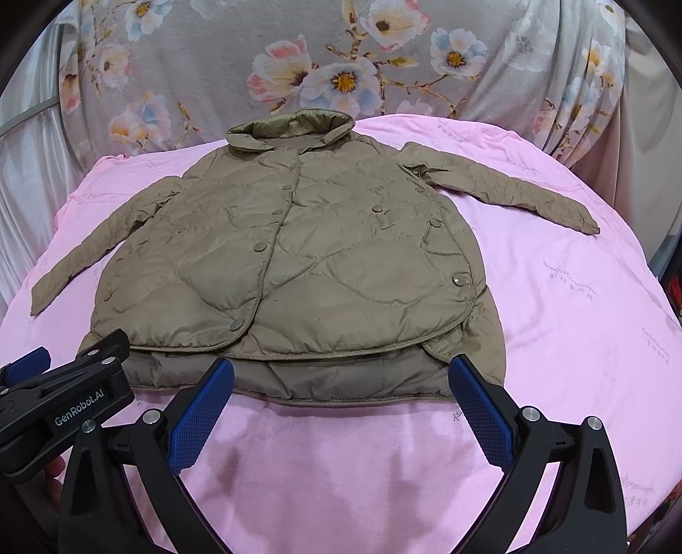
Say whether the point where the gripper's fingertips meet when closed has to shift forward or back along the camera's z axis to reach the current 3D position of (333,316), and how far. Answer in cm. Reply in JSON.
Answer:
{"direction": "forward", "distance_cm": 6.0}

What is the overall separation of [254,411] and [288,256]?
0.137 meters

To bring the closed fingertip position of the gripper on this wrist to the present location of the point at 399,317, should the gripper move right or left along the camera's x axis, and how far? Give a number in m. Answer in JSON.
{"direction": "right", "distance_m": 0.041}

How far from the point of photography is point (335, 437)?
167mm

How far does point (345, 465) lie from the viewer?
152mm

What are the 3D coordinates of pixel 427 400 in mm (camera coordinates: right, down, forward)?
(64, 87, 178)

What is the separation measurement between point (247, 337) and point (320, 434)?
0.089m

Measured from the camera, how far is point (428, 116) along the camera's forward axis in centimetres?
60.3

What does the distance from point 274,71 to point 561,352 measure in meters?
0.792

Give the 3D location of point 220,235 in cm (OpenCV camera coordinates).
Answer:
(-13.7, -5.5, 26.9)

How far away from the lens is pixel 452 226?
0.289 m

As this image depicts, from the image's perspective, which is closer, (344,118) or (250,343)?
(250,343)

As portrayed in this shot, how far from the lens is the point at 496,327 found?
195 millimetres

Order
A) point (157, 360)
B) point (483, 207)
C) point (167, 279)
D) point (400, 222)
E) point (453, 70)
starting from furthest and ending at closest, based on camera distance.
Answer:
point (453, 70) → point (483, 207) → point (400, 222) → point (167, 279) → point (157, 360)

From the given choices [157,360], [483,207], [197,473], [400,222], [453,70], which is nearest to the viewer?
[197,473]

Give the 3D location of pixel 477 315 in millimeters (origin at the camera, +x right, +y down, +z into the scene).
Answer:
(114, 26, 202)

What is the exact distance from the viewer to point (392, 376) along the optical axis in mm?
172

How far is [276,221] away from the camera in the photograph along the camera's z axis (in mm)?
282

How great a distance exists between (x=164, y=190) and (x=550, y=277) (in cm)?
66.8

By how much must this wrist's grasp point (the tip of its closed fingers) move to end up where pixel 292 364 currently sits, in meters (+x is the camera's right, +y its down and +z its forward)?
(-0.036, 0.019, 0.047)

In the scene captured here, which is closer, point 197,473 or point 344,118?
point 197,473

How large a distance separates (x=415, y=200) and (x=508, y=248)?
143 mm

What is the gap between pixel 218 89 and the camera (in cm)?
50.7

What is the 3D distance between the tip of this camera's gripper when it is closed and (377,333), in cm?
5.7

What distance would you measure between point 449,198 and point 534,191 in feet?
0.793

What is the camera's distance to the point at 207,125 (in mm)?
591

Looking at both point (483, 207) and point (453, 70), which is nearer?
point (483, 207)
